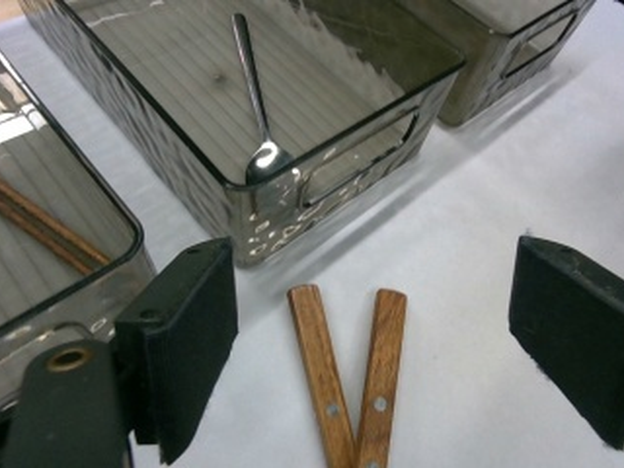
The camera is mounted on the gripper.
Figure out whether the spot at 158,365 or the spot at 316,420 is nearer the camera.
The spot at 158,365.
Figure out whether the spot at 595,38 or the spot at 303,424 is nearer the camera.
The spot at 303,424.
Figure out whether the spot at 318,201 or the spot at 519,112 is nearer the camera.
The spot at 318,201.
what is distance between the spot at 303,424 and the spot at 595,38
Approximately 434 millimetres.
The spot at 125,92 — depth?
Approximately 204 millimetres.
